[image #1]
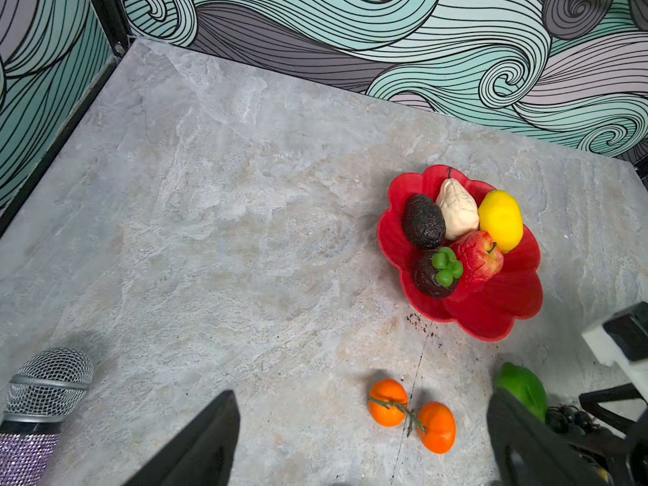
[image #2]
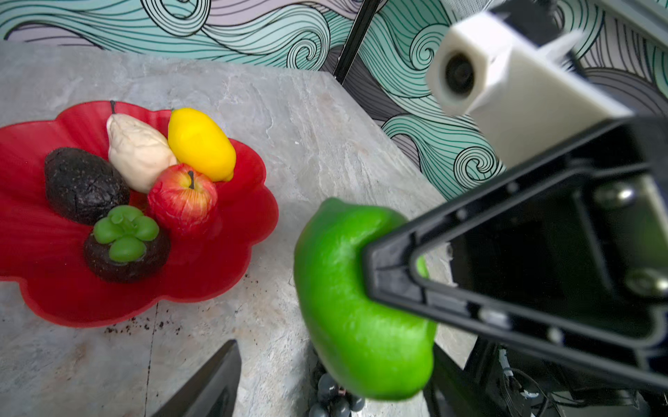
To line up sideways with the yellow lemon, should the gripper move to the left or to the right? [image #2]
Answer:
Left
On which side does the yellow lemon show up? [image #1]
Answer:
Right
